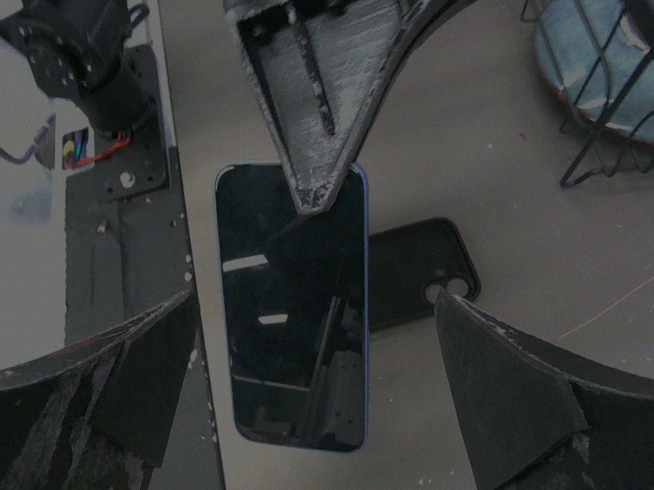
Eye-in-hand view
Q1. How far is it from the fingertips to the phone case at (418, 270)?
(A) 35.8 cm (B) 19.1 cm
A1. B

